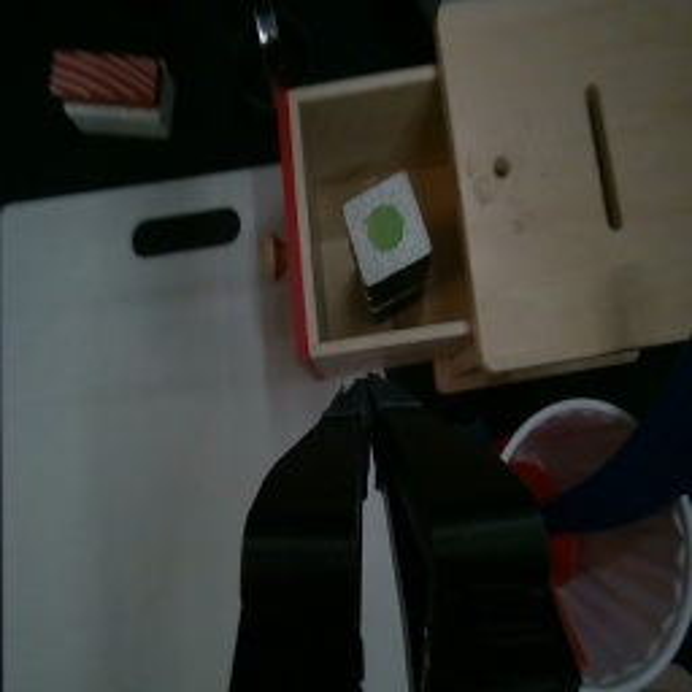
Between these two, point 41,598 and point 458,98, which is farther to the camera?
point 41,598

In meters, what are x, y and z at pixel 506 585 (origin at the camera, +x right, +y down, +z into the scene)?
(0.027, 0.030, 0.071)

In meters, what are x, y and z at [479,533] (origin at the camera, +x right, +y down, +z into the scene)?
(0.022, 0.024, 0.071)

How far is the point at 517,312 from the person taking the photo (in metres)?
0.201

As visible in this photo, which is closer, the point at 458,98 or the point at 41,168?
the point at 458,98

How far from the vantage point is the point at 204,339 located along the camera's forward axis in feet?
0.971

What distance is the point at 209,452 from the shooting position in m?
0.292

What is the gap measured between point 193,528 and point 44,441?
0.110 meters

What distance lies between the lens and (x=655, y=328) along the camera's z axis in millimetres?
201

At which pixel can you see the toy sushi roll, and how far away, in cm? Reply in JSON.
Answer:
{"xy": [387, 239], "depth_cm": 21.4}

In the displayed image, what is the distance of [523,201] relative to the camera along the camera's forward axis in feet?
0.671

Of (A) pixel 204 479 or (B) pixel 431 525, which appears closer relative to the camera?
(B) pixel 431 525

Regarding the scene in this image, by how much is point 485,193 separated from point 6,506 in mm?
334

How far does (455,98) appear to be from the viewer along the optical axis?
0.207 m

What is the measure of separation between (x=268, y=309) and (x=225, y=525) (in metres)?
0.115

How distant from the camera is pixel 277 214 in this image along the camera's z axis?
30.2 cm

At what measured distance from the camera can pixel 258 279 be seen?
299mm

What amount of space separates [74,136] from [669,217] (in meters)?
0.375
